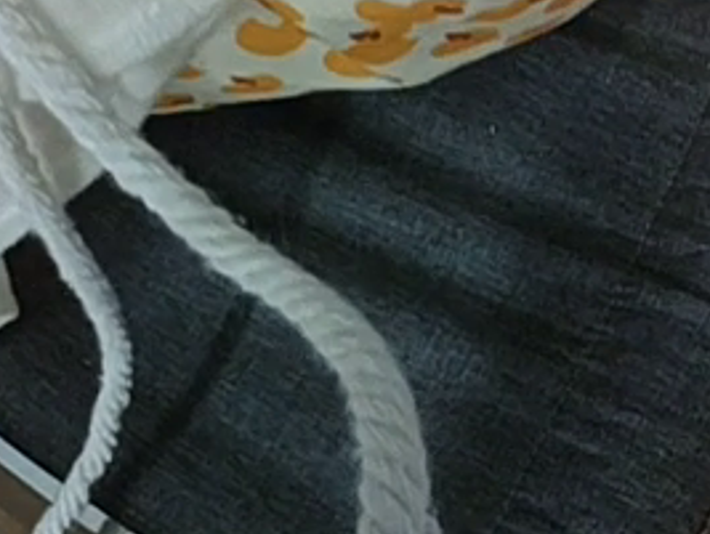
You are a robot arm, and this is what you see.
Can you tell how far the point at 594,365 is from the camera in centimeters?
Looks like 23.7 centimeters.
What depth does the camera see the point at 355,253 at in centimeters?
It's 26.8 centimeters away.
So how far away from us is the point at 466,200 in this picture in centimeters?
Depth: 26.8 centimeters.
